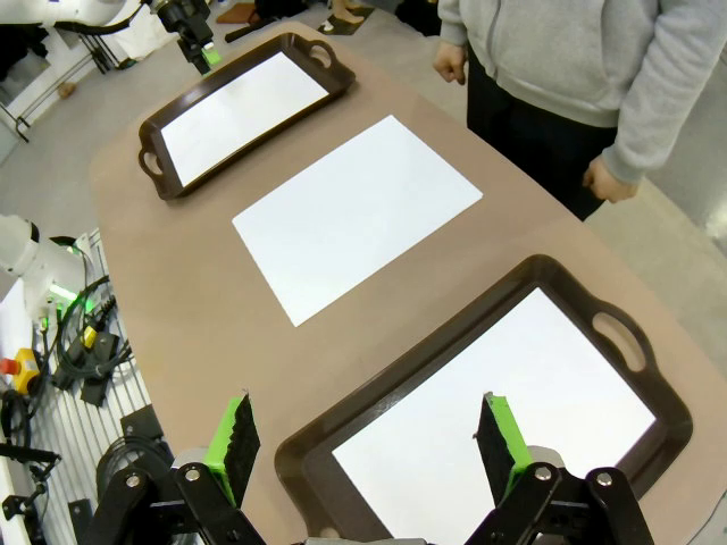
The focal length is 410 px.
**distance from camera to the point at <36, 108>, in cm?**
About 284.2 cm

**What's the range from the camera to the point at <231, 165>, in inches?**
About 25.2 in

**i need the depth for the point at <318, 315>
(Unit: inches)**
About 19.6 in

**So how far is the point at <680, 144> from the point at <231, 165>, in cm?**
About 202.6 cm

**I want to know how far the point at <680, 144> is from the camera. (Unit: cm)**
About 149.2 cm

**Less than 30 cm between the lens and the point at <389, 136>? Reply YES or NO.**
NO

